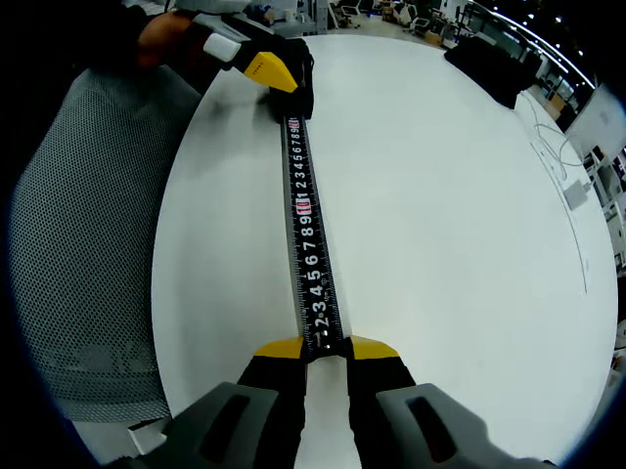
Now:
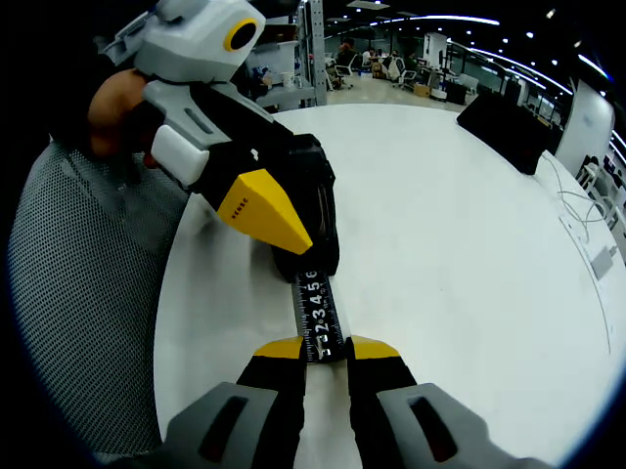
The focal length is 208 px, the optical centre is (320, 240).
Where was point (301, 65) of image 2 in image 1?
[305, 4]
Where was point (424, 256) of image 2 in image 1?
[381, 120]
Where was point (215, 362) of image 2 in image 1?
[217, 180]
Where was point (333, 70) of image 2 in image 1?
[339, 10]
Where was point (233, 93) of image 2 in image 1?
[245, 18]
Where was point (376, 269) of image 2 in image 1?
[342, 122]
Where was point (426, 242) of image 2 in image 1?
[386, 114]
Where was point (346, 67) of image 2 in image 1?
[354, 8]
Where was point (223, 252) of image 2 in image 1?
[231, 119]
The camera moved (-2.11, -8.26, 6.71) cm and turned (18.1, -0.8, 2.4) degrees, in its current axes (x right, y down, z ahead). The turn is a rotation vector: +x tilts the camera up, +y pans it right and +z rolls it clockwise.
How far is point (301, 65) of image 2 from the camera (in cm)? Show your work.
In image 1: (305, 4)
Lens distortion: too large to triangulate
Estimated depth ≈ 111.9 cm
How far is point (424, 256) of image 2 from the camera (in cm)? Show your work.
In image 1: (381, 120)
Lens distortion: too large to triangulate
Estimated depth ≈ 16.1 cm
